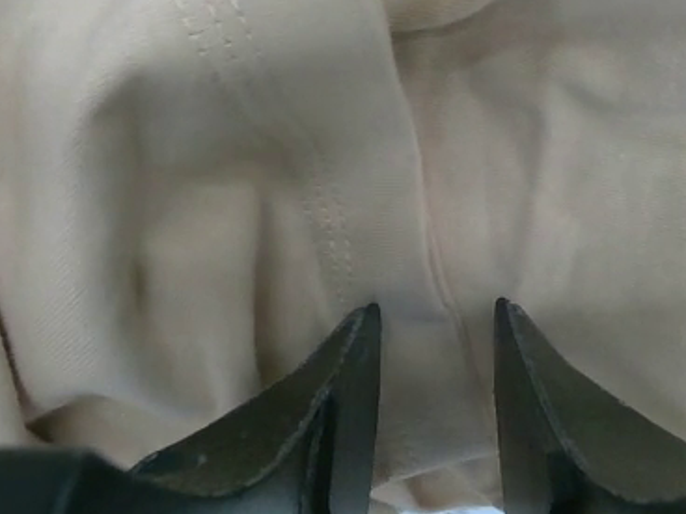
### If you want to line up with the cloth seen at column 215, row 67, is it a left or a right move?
Left

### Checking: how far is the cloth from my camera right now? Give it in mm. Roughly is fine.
~121 mm

